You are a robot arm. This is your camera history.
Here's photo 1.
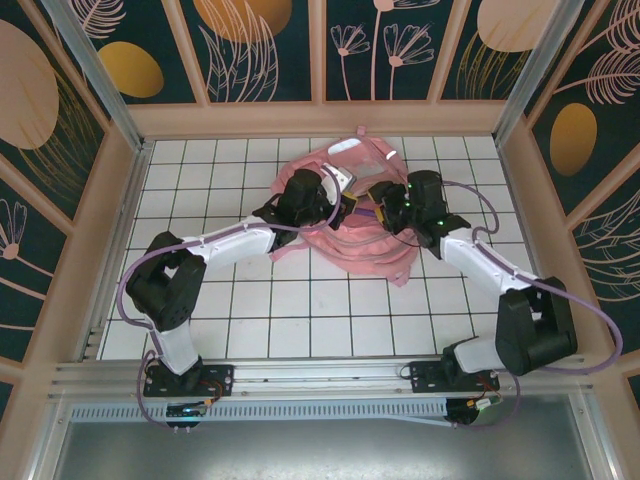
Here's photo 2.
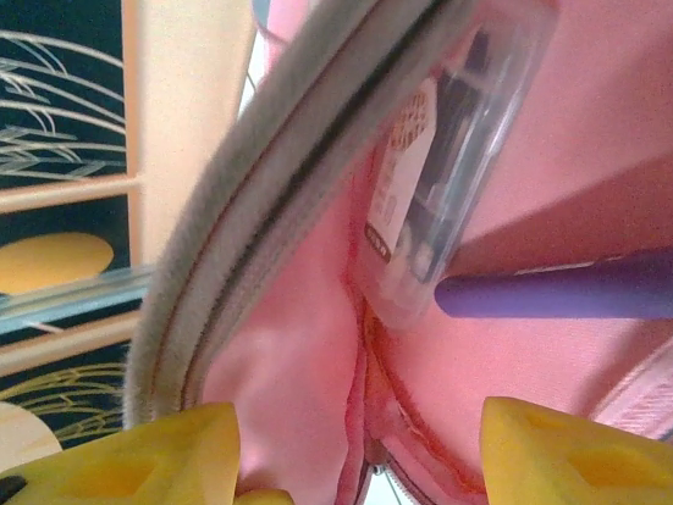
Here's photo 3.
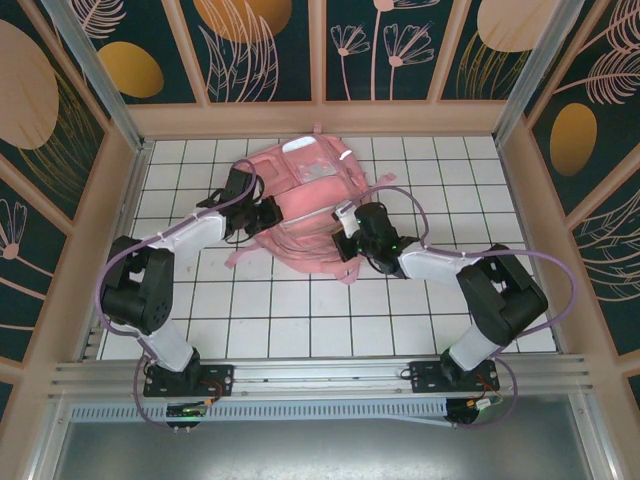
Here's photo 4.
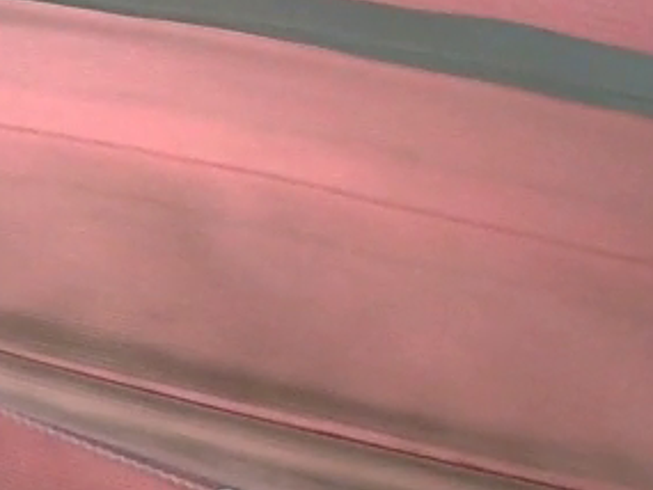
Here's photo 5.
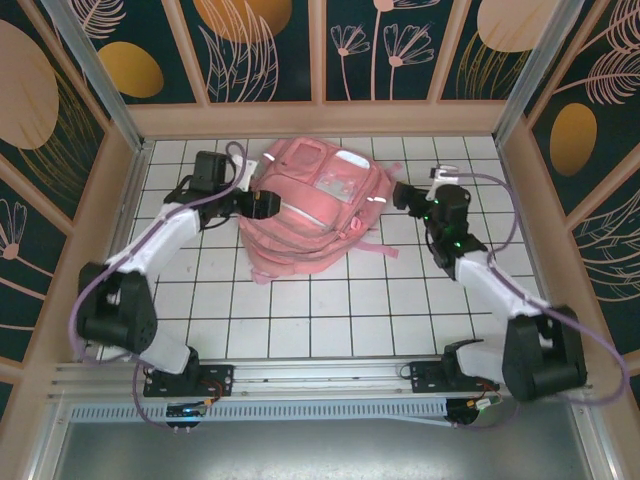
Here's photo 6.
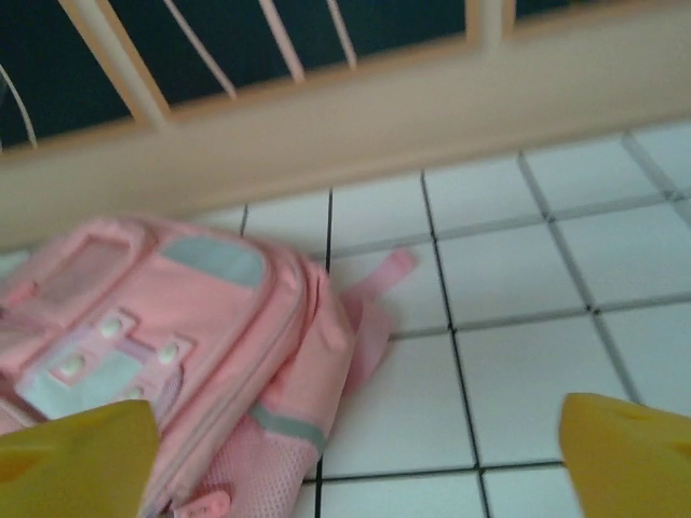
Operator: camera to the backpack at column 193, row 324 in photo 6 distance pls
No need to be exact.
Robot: approx. 29 cm
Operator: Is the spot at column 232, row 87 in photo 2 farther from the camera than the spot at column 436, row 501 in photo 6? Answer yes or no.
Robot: yes
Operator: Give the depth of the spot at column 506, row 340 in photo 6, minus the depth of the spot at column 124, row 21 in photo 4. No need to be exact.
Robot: 18 cm
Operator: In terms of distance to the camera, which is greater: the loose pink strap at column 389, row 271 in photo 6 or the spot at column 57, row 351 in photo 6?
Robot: the loose pink strap at column 389, row 271 in photo 6
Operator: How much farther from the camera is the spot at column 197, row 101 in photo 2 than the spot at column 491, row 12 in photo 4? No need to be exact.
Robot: 43 cm
